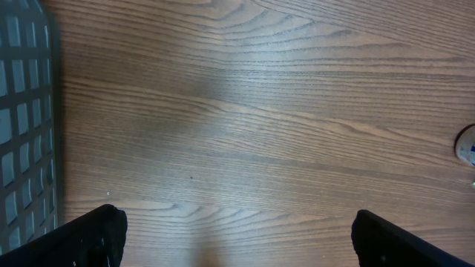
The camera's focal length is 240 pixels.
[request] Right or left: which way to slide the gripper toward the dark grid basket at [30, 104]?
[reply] Left, no doubt.
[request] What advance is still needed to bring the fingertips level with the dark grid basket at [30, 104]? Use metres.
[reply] Roughly 0.134 metres.
